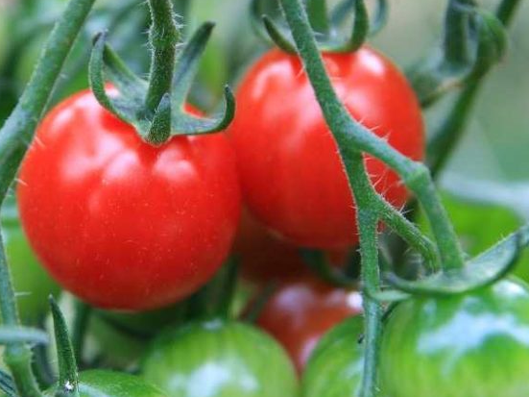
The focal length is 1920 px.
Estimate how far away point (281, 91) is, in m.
0.285
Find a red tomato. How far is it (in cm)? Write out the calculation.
Pixel: (126, 208)
Edges: (25, 162), (227, 251)
Size in pixels = √((227 − 25)² + (251 − 162)²) = 221 px
Real size ≈ 3.1 cm
Depth = focal length × real size / size in pixels = 1920 × 3.1 / 221 = 26.9 cm
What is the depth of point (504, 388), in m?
0.240
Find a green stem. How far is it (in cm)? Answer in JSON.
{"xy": [157, 27], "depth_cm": 25.9}
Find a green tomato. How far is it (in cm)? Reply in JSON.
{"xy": [479, 372], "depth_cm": 24.0}
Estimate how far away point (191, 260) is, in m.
0.276
